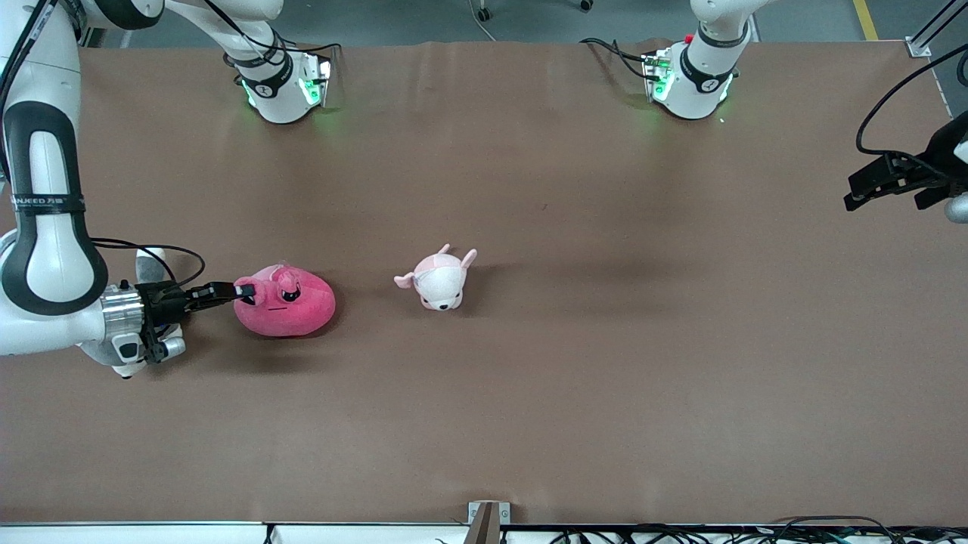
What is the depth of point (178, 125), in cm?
129.6
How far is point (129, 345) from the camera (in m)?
0.78
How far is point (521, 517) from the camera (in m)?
0.95
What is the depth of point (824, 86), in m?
1.31
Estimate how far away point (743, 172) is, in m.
1.22
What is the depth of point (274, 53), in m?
1.13
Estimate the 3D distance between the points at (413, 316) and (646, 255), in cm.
54.8
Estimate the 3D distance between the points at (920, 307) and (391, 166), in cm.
124.3
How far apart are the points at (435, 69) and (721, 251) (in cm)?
85.6
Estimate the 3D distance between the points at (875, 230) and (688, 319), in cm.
51.1
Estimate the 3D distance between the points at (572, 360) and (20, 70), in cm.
97.6
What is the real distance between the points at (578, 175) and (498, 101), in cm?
29.1
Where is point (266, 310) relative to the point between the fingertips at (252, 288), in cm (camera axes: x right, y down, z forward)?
1.2, 4.3, 3.4
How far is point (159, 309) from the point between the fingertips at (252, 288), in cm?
16.7
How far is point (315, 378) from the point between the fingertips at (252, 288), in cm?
24.8
